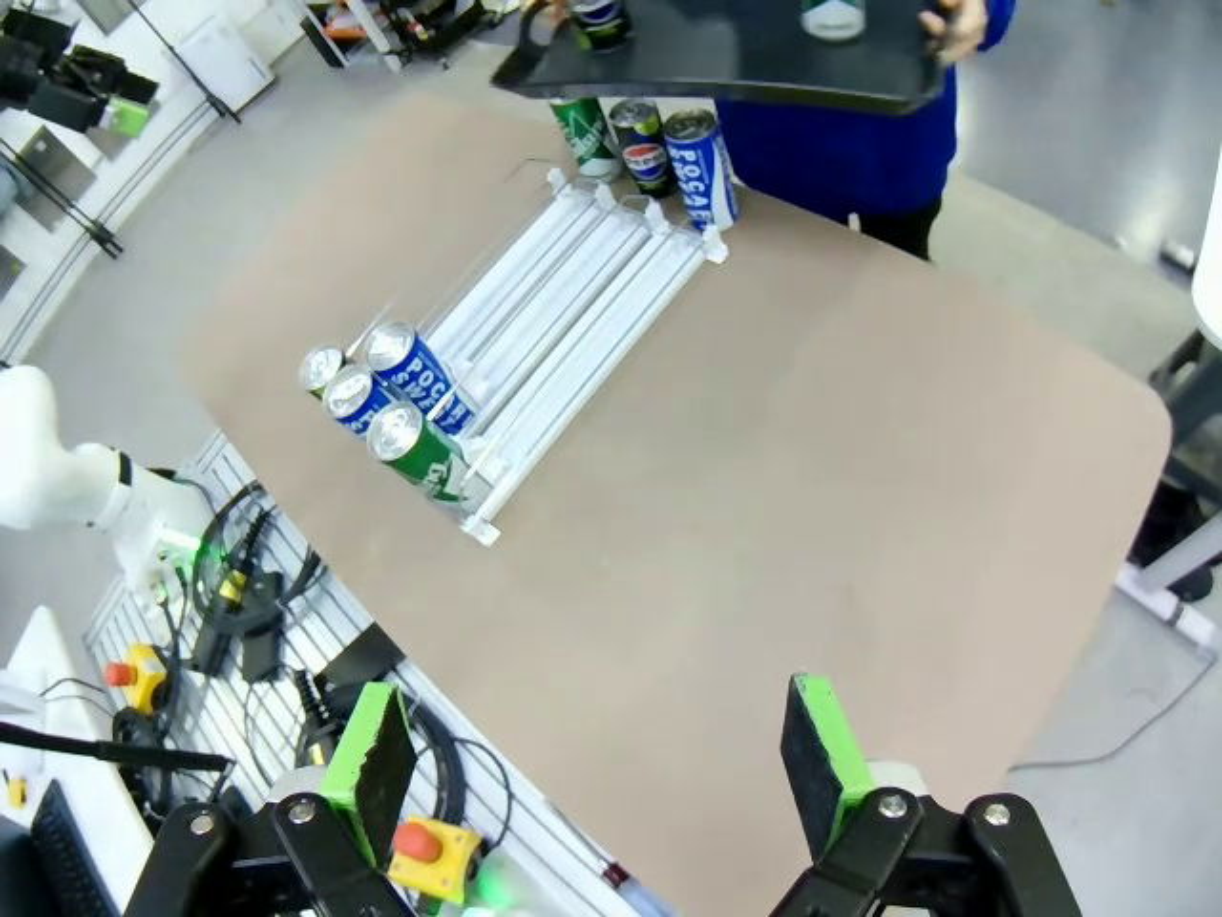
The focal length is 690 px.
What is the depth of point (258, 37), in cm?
316.9
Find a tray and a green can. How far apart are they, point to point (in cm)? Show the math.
Tray: at (722, 48), depth ≈ 55.4 cm
Green can: at (405, 440), depth ≈ 52.5 cm
Offset in the image plane ≈ 45.2 cm
Depth offset = 55.4 - 52.5 = 2.9 cm
Distance = sqrt(offset in the image plane^2 + depth offset^2) = sqrt(45.2^2 + 2.9^2) = 45.3 cm
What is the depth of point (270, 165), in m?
2.765
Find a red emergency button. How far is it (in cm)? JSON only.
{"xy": [417, 841], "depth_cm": 57.9}
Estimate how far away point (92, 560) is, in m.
2.151
